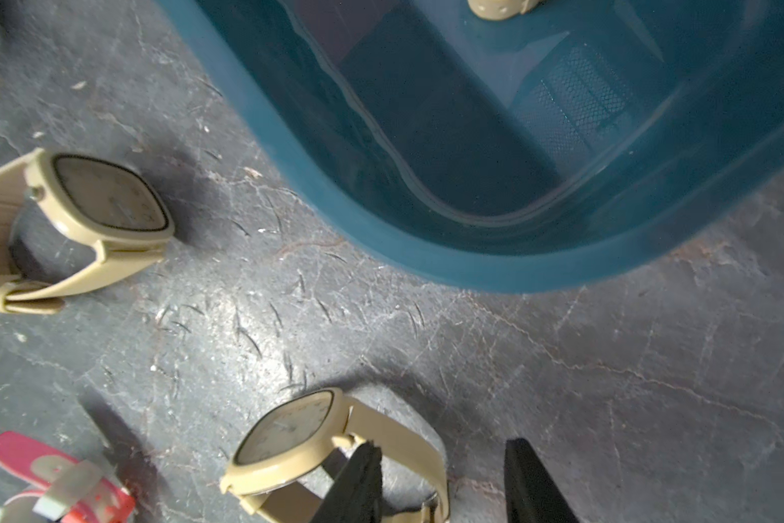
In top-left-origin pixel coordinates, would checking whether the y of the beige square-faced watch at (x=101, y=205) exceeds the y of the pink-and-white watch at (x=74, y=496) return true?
no
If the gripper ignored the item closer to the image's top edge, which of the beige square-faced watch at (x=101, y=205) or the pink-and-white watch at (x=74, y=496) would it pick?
the pink-and-white watch
